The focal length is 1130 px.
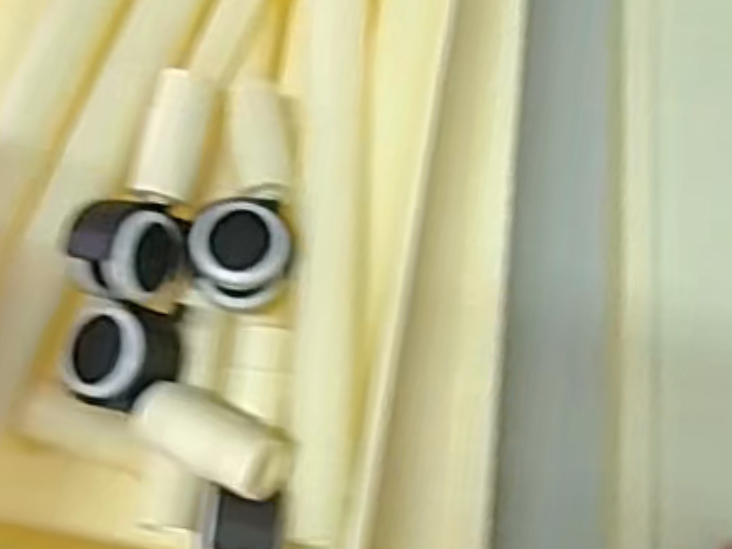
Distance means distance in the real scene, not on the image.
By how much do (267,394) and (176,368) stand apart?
0.141ft

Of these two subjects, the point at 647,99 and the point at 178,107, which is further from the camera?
the point at 647,99

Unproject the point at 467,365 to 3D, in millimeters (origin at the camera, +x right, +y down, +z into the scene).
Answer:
(50, 45, 559)

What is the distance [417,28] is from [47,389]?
0.25m

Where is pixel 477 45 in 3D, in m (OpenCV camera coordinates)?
(0.058, -0.120, 0.594)

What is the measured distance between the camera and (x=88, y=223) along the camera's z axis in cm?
48.8

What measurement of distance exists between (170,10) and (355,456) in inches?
9.36

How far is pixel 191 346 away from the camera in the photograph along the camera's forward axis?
50.7cm

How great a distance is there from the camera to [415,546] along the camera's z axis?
0.55 meters

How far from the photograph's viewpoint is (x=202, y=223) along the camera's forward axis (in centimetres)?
49.5

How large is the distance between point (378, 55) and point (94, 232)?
0.18 m

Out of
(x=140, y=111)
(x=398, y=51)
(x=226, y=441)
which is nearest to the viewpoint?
(x=226, y=441)

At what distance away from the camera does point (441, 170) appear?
57.8 cm

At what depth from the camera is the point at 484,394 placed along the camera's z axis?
0.55 m

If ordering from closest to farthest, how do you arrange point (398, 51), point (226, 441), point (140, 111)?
1. point (226, 441)
2. point (140, 111)
3. point (398, 51)

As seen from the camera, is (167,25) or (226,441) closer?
(226,441)

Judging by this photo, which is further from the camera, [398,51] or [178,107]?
[398,51]

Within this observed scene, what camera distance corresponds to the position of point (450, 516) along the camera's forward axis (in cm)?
54.5

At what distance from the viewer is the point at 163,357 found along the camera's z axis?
1.642 ft

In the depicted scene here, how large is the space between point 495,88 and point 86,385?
25.7 centimetres

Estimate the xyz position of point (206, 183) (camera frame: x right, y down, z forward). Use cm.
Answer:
(-7.4, -4.2, 52.5)

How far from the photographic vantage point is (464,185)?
0.57 meters

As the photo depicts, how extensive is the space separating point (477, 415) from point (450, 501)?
0.04m
